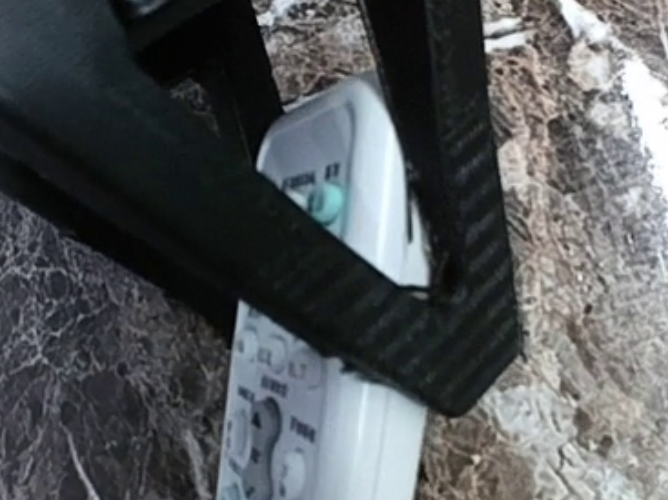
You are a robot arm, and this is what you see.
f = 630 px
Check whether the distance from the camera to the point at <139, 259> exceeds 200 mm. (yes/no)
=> no
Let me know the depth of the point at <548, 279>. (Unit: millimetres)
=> 127
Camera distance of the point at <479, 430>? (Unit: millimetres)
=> 122
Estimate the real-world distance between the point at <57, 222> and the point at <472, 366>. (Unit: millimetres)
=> 79
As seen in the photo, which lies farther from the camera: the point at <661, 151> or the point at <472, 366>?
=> point at <661, 151>
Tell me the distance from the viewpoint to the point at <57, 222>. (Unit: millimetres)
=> 110
